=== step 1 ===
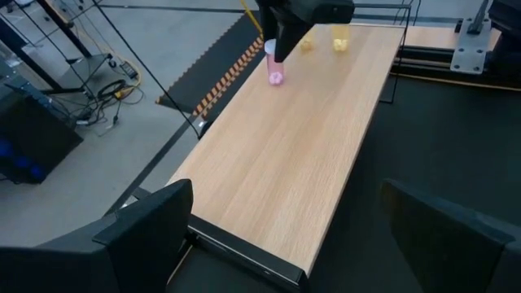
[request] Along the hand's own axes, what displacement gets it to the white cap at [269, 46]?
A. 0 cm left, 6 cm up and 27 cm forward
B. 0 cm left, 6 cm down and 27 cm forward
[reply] A
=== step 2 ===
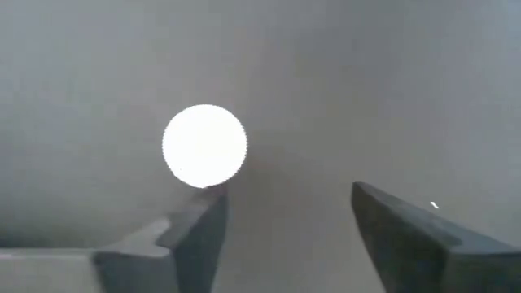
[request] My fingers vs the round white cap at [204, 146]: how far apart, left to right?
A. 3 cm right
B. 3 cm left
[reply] B
